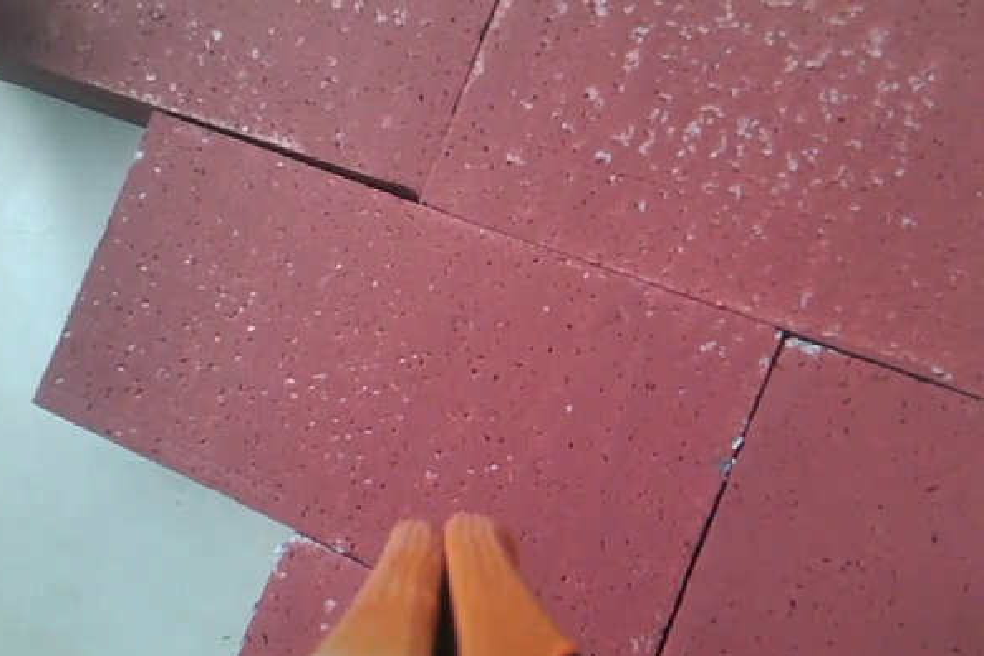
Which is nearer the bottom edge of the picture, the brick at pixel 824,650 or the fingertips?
The brick at pixel 824,650.
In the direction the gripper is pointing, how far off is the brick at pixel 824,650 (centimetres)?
Around 9.1 centimetres.
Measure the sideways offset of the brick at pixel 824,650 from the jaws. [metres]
0.109 metres right.
